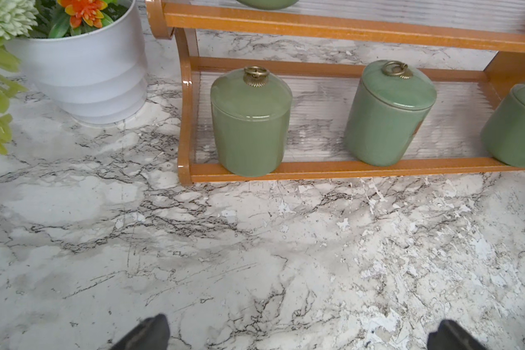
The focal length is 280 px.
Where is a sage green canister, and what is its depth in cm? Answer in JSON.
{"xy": [249, 94], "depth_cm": 24.4}
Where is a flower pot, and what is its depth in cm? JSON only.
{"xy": [89, 70], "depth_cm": 26.0}
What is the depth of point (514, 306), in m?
0.291
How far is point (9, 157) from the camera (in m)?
0.292
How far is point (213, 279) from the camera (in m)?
0.261
